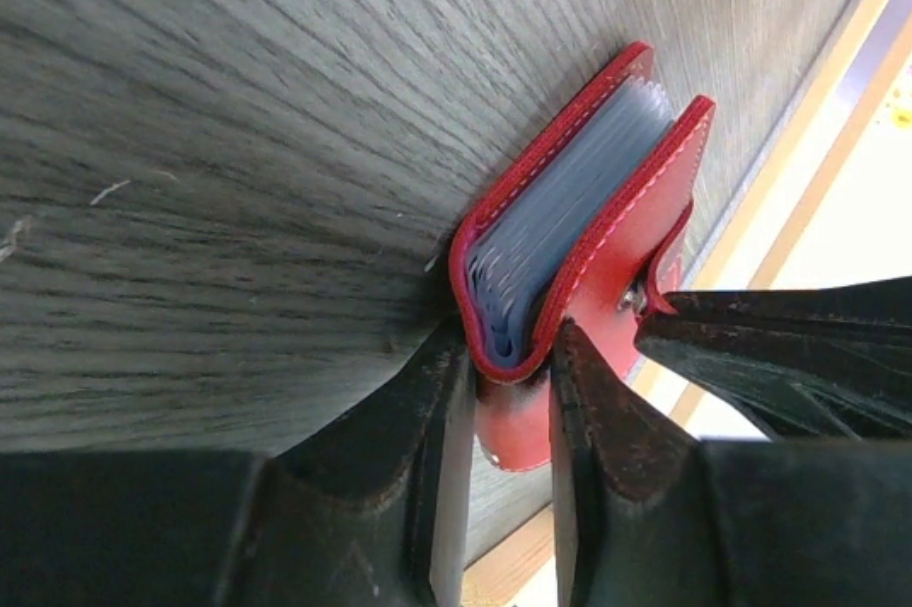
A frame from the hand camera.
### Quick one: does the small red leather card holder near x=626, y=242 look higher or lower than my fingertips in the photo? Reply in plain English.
In the photo, the small red leather card holder near x=626, y=242 appears higher than the fingertips.

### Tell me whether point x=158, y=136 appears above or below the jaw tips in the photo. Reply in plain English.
Point x=158, y=136 appears above the jaw tips in the photo.

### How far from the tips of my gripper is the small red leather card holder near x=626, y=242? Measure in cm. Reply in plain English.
The gap between the jaw tips and the small red leather card holder is about 3.1 cm.

